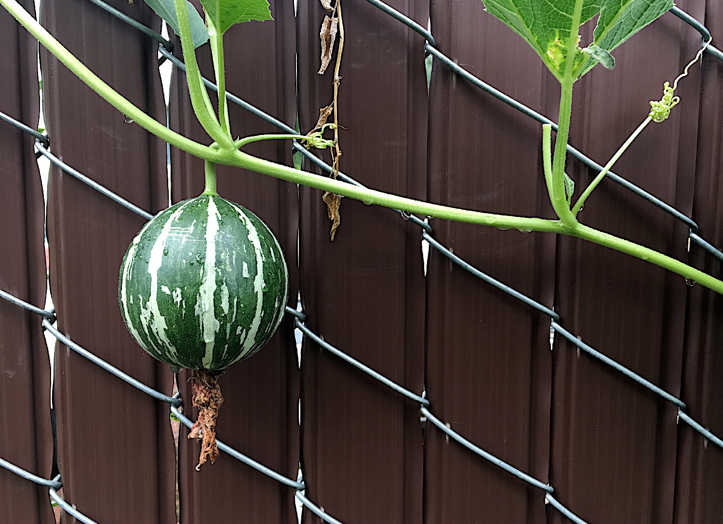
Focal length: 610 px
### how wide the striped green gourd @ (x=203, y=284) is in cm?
7.6 cm

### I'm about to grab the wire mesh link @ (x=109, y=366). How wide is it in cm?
0.4 cm

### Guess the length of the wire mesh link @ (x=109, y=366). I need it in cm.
8.8 cm

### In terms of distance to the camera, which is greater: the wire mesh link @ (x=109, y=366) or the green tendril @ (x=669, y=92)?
the wire mesh link

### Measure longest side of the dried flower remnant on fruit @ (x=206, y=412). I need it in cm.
4.9 cm

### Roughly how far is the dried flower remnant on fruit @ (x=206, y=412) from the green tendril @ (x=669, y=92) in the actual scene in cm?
26.8 cm

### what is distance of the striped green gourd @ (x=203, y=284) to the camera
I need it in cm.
26.5 cm

